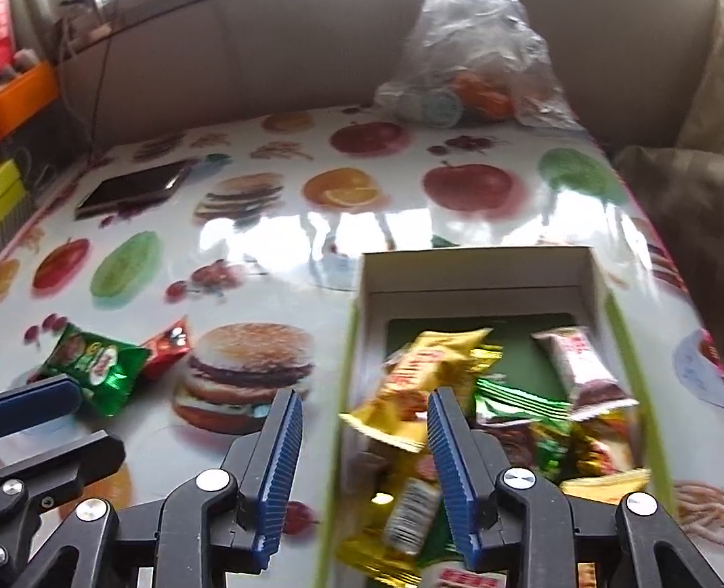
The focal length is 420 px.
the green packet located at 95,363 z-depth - 24.6 centimeters
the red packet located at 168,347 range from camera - 24.9 centimeters
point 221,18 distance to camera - 48.8 centimeters
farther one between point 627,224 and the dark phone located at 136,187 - The dark phone located at 136,187
